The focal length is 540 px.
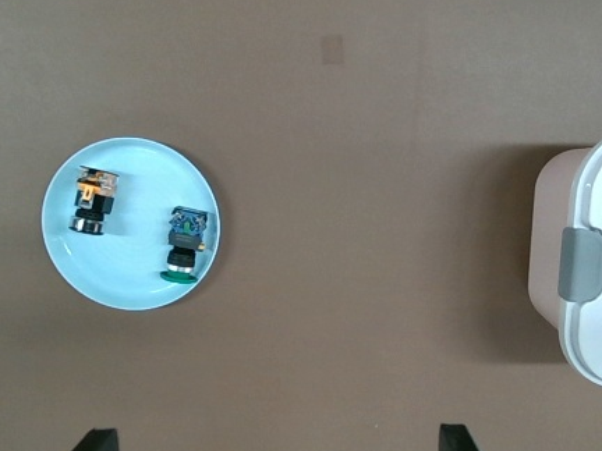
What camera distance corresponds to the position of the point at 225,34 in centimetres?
56.2

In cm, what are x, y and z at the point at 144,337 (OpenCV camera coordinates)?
(-17.6, 12.6, 61.0)

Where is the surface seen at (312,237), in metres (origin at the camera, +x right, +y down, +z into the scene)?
(0.013, 0.013, 0.598)

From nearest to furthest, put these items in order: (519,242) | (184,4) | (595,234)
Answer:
(595,234) → (184,4) → (519,242)

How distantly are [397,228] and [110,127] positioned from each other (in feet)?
1.072

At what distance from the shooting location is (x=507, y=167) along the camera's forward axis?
593 mm

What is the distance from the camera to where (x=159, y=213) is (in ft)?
1.926

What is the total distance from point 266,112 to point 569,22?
0.339 m

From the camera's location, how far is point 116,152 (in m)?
0.573

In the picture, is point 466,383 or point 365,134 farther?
point 466,383

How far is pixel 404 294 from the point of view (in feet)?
2.008

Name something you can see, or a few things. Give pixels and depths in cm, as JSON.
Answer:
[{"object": "orange switch", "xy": [94, 203], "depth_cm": 55.1}, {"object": "plate", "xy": [131, 281], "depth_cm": 59.8}]

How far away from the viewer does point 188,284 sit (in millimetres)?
580

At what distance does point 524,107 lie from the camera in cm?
58.4

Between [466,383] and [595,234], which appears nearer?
[595,234]

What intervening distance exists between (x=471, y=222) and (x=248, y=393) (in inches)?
12.67

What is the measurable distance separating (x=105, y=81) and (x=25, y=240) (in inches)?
7.55

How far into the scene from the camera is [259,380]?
0.622 metres
